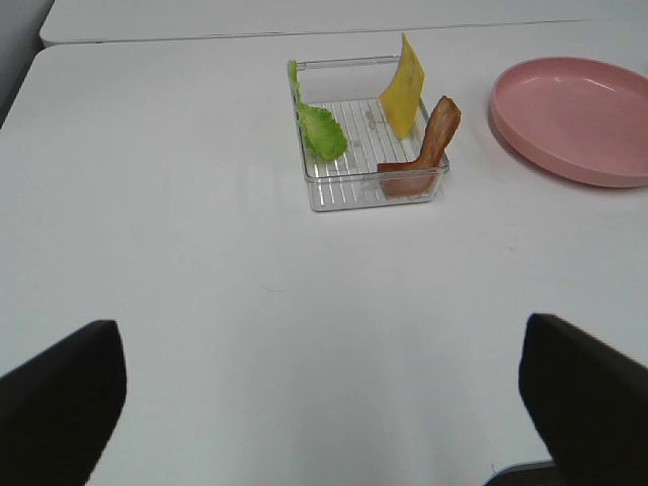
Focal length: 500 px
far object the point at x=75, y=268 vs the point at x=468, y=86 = The point at x=468, y=86
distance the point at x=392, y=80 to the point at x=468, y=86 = 10.4 cm
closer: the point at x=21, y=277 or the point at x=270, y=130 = The point at x=21, y=277
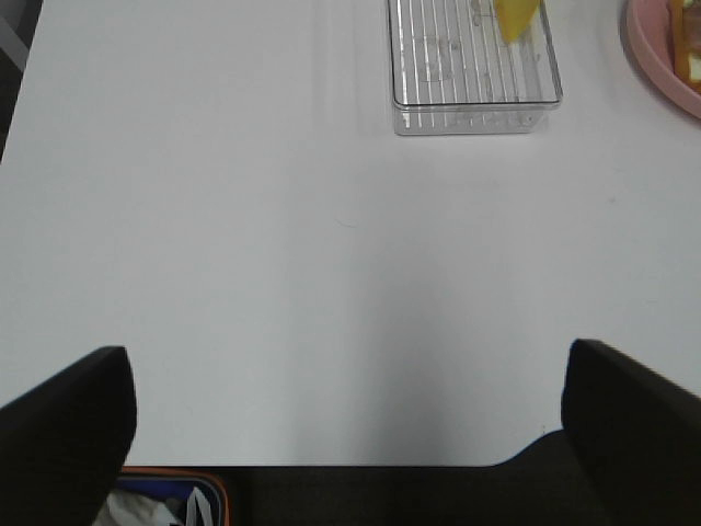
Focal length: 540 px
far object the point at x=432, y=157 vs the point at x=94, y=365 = The point at x=432, y=157
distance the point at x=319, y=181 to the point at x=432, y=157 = 9.8 cm
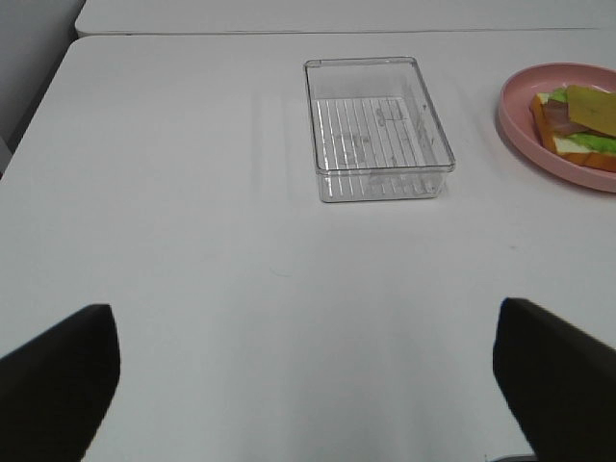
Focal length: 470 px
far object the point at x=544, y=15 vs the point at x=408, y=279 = The point at x=544, y=15
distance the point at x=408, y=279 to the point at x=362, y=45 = 38.8 cm
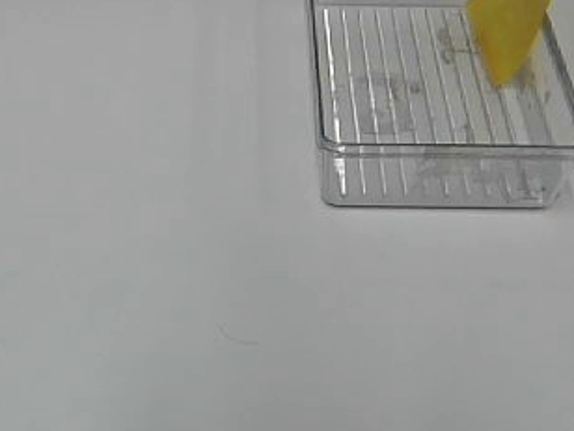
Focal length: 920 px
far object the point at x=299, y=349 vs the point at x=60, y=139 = The point at x=60, y=139
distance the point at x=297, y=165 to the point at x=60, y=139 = 13.0 cm
